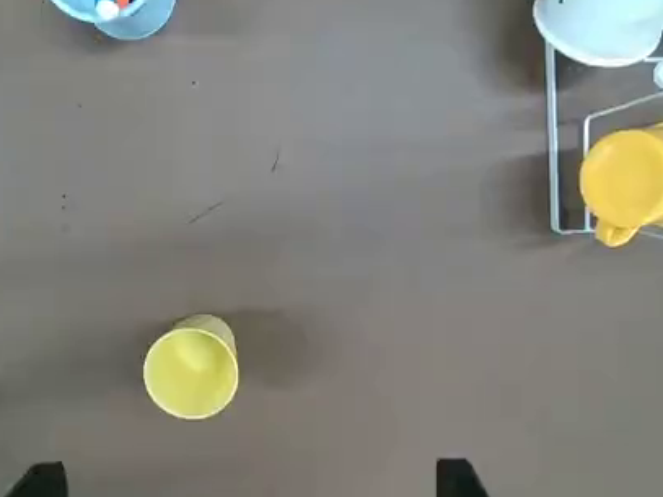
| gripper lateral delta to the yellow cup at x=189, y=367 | left: 8.5 centimetres |
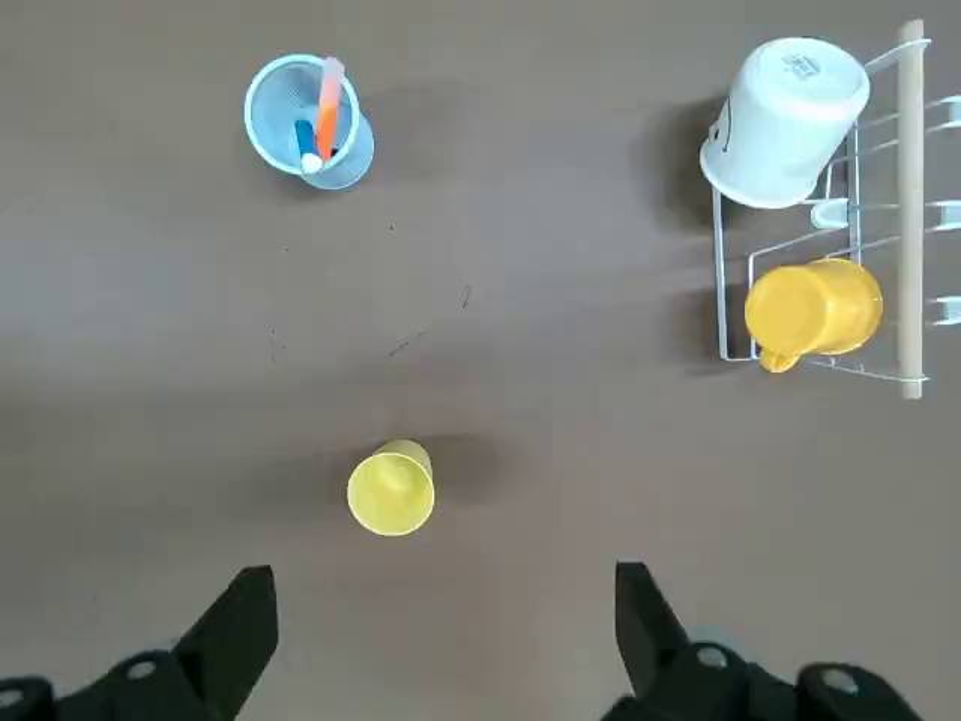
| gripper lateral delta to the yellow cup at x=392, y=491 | left: 8.1 centimetres |
